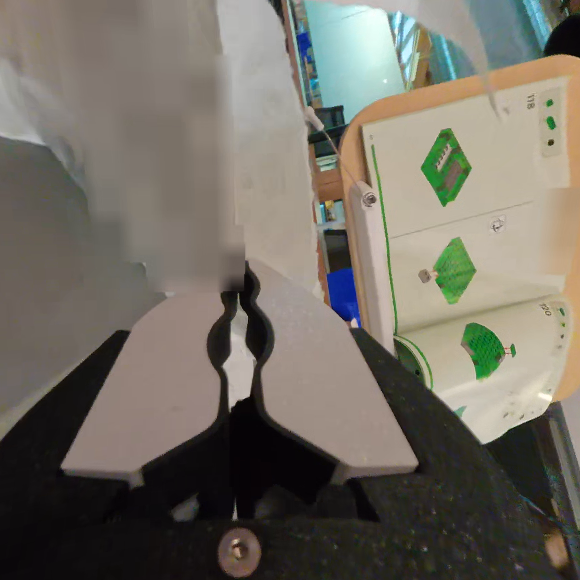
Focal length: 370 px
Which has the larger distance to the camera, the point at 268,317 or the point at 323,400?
The point at 268,317.
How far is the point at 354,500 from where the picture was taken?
61 mm.
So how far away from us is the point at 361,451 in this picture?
68 mm.
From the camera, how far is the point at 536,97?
346 mm.
